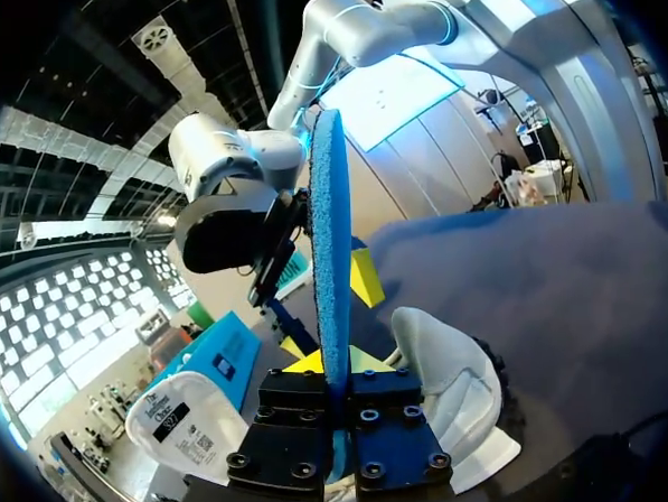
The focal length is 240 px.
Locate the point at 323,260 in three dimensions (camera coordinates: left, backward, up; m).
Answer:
(0.003, -0.067, -0.003)

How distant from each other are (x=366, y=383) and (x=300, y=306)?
0.719 meters

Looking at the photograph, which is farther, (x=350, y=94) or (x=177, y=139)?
(x=350, y=94)

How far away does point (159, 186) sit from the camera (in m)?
5.277

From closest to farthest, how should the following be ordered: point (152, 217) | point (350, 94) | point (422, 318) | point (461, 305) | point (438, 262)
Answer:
point (422, 318)
point (461, 305)
point (438, 262)
point (350, 94)
point (152, 217)

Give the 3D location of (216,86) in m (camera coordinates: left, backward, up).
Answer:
(2.757, -4.026, 3.825)

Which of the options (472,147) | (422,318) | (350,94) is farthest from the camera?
(472,147)

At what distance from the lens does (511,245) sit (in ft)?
0.885

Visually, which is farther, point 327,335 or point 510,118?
point 510,118

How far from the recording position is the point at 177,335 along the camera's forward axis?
2792 millimetres

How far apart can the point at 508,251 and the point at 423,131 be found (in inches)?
90.73

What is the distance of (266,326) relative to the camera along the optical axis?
0.822 meters

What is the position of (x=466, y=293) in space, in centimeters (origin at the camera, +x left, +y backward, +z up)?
(-17.2, -27.2, -5.4)

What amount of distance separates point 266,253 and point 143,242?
25.453 ft

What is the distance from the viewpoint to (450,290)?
0.303 meters

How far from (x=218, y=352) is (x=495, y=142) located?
3.066 meters

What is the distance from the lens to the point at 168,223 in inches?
230.24

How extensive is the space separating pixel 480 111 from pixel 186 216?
10.016 feet

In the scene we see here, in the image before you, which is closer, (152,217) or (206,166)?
(206,166)

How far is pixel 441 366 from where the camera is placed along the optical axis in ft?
0.282

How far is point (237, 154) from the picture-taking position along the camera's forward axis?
0.778 ft

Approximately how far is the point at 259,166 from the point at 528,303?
0.335 metres

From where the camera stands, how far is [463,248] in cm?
37.4
